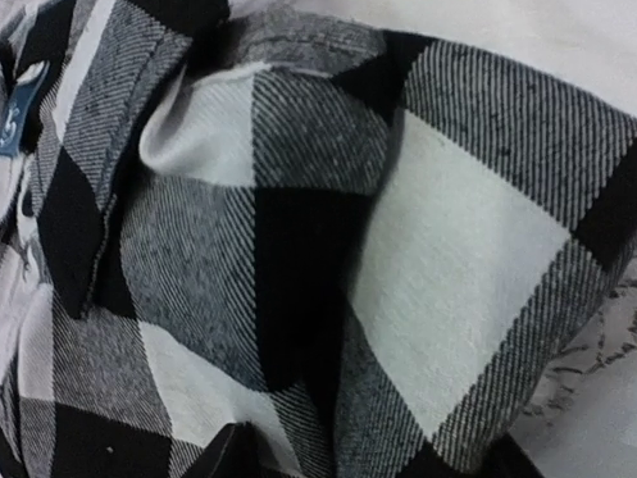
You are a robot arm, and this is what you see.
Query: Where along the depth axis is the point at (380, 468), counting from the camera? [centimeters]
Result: 7.5
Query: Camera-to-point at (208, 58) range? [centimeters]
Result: 7.4
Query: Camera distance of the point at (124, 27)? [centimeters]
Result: 7.7
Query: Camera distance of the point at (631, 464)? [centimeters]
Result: 7.6
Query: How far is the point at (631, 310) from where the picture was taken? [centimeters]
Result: 8.1
